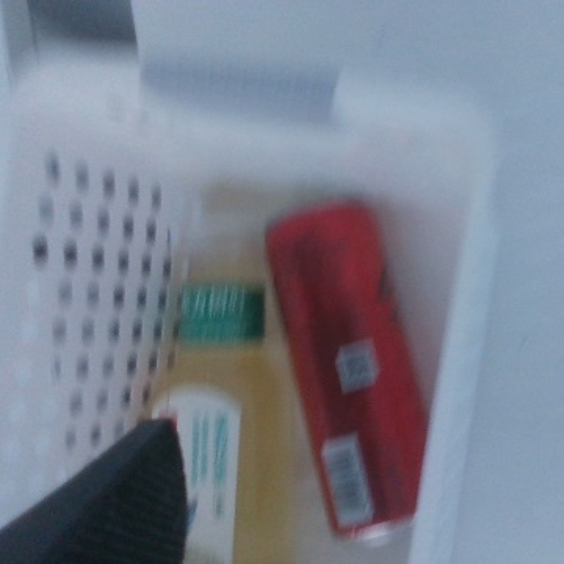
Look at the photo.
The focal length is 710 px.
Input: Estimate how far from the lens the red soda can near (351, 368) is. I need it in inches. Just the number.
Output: 12.8
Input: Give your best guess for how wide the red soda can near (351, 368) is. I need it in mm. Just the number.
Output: 54
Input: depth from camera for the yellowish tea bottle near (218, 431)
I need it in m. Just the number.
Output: 0.325
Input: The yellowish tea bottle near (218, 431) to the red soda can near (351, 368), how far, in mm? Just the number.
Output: 67
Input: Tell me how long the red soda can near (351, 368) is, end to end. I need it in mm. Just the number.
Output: 152
